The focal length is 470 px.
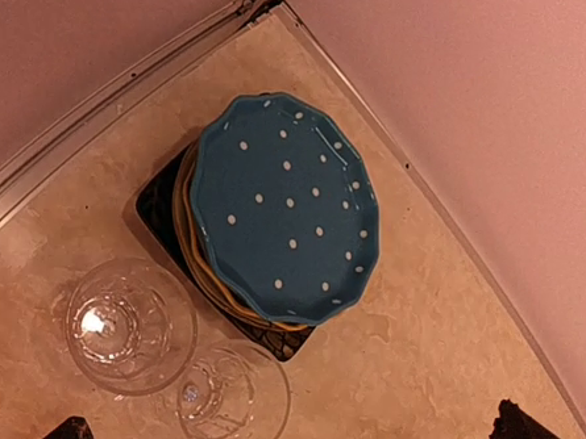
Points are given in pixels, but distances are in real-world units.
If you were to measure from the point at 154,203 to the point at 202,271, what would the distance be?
66mm

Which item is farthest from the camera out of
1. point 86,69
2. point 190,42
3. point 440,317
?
point 440,317

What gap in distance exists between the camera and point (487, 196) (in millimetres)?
592

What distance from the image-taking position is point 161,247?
377mm

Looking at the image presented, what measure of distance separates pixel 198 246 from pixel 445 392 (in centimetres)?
37.9

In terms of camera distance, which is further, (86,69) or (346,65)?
(346,65)

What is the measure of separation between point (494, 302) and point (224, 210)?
1.543 feet

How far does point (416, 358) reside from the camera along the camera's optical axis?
51.7 centimetres

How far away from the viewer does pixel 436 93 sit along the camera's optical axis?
534 millimetres

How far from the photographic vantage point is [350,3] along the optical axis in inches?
20.06

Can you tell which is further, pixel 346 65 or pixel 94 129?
pixel 346 65

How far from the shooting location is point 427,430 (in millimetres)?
500

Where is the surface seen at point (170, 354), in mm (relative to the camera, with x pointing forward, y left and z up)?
(358, 99, -109)

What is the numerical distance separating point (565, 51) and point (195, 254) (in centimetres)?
41.7

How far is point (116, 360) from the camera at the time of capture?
33.1 centimetres

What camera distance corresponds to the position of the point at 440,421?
1.699 ft

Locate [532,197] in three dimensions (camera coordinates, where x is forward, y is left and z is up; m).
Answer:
(0.552, -0.312, 0.028)

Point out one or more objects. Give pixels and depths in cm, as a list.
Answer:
- black square plate [157, 203]: 35.8 cm
